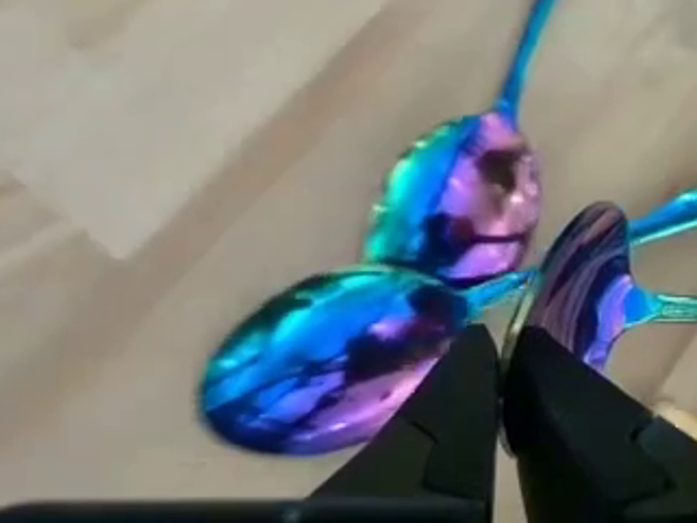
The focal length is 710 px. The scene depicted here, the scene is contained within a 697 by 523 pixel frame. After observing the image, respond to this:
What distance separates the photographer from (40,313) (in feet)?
0.581

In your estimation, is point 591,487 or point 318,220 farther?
point 318,220

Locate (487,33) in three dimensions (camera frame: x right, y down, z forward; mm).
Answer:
(43, -70, 211)

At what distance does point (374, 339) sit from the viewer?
17.9 cm

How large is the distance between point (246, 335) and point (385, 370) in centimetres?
3.5

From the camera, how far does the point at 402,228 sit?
7.36 inches

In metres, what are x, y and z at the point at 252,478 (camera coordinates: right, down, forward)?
(-0.022, 0.052, 0.177)

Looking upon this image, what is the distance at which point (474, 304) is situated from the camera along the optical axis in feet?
0.618

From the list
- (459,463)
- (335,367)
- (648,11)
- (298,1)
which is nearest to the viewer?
(459,463)

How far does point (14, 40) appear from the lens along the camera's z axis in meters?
0.188

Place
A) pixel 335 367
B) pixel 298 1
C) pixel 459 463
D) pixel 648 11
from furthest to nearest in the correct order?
pixel 648 11
pixel 298 1
pixel 335 367
pixel 459 463

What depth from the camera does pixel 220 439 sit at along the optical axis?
0.178m

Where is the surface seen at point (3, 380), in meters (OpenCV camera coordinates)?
(-0.077, 0.027, 0.173)

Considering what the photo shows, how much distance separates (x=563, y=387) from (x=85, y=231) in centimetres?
13.6

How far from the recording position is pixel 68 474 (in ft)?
0.563

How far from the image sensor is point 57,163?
18.4 centimetres

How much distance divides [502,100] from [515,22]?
0.092ft

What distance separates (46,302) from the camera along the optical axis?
0.178 metres

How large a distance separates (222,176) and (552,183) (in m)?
0.095

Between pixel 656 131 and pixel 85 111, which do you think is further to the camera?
pixel 656 131

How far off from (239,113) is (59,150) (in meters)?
0.045

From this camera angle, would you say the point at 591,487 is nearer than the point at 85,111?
Yes

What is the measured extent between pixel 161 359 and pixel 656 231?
0.145m
